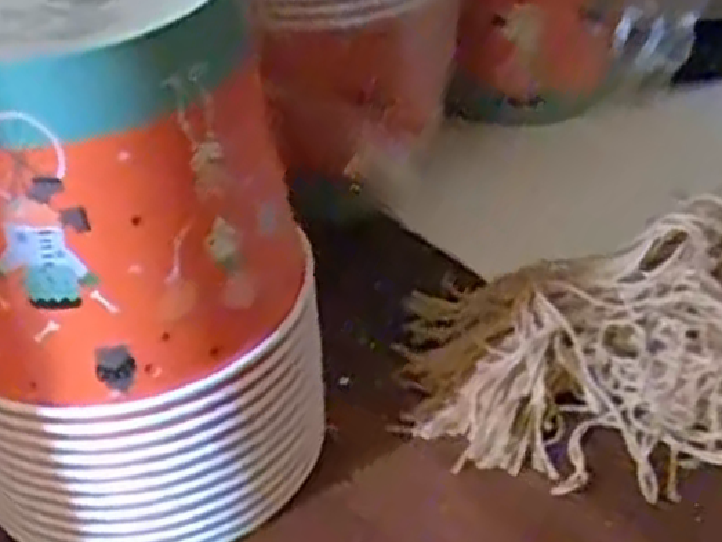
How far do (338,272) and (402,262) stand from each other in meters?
0.045

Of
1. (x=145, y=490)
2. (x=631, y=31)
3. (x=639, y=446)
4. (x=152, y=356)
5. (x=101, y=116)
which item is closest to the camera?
(x=101, y=116)

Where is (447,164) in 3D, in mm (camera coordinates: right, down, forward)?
(62, -76, 762)

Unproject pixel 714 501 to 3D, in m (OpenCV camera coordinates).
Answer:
(0.150, 0.098, 0.461)

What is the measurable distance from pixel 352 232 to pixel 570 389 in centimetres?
13.8

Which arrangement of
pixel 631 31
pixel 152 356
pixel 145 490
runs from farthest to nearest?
pixel 631 31, pixel 145 490, pixel 152 356

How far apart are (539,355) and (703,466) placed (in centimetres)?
8.5

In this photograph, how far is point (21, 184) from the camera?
0.336 meters

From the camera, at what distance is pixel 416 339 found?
53.9 cm

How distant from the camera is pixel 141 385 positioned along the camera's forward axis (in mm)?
386

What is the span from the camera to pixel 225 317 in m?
0.388

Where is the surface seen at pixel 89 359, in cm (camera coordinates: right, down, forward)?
(-9.8, 3.2, 37.3)

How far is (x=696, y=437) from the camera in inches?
18.91

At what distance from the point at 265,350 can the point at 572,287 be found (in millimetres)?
192

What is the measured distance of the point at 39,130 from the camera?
32.8cm

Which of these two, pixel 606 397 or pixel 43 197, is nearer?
pixel 43 197

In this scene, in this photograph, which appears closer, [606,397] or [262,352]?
[262,352]

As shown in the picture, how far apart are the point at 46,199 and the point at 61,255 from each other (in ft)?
0.071

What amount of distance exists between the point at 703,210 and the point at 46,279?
1.107 feet

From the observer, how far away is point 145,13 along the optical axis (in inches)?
14.01

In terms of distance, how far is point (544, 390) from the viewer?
485mm

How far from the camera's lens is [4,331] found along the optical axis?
37.3 centimetres

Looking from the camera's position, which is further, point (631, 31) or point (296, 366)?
point (631, 31)
